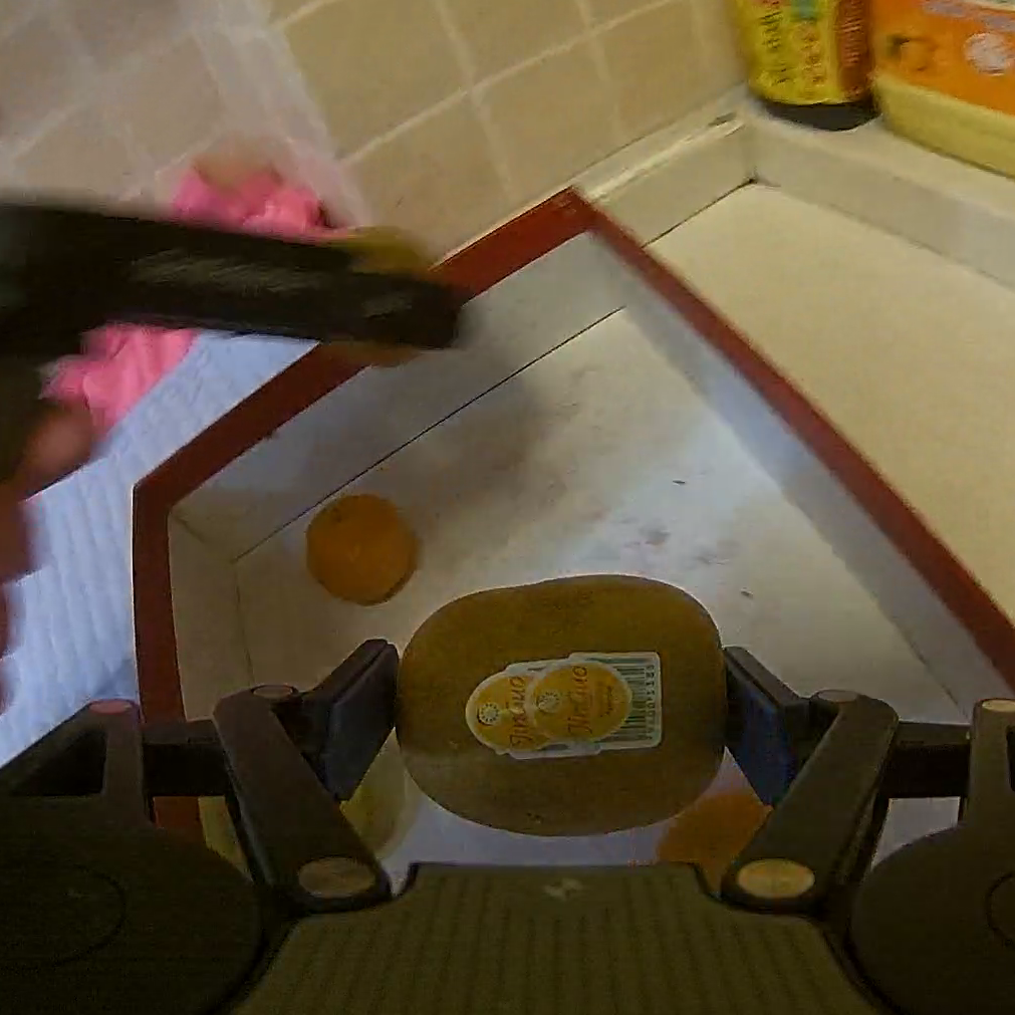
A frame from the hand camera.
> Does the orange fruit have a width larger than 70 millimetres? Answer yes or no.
No
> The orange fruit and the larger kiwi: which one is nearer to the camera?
The larger kiwi sits closer.
